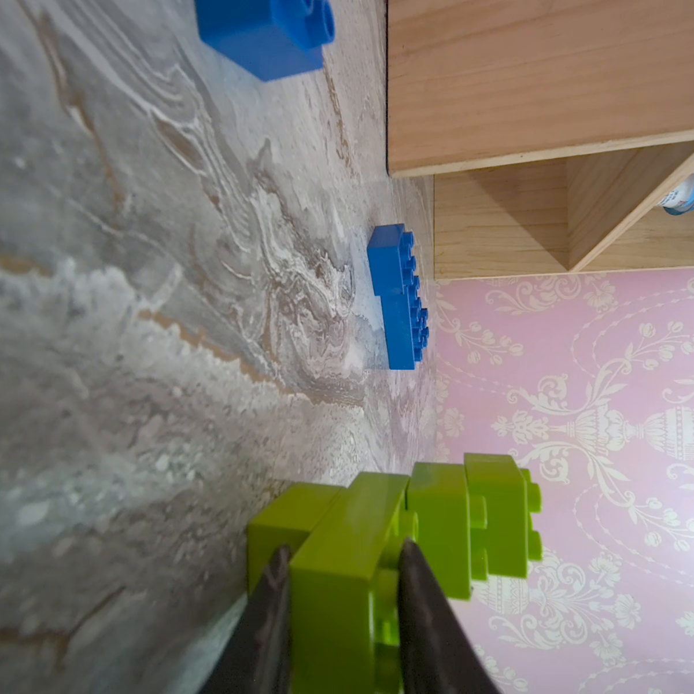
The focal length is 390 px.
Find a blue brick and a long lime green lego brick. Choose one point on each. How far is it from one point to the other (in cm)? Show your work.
Blue brick: at (272, 34), depth ≈ 9.1 cm
Long lime green lego brick: at (345, 562), depth ≈ 8.3 cm
Difference across the image ≈ 11.2 cm
Depth difference = 9.1 - 8.3 = 0.8 cm
Straight-line distance = sqrt(difference across the image^2 + depth difference^2) = sqrt(11.2^2 + 0.8^2) = 11.2 cm
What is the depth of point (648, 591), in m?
0.64
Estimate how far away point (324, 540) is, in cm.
9.3
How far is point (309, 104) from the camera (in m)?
0.15
